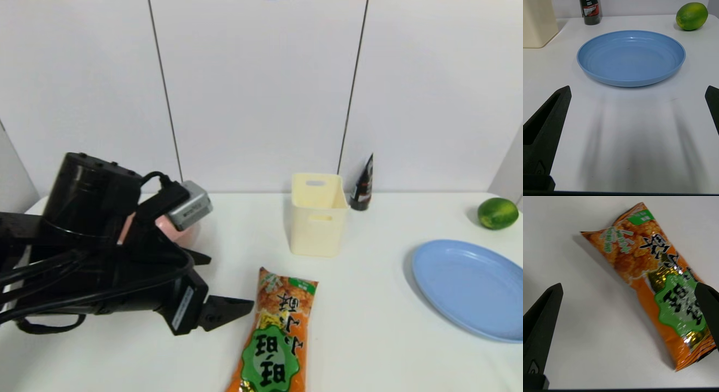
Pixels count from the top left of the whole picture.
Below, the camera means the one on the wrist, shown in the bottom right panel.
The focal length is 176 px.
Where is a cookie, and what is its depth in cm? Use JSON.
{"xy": [659, 277], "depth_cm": 19.8}
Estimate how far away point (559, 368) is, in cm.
21.2
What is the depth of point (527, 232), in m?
0.245
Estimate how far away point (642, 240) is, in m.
0.205
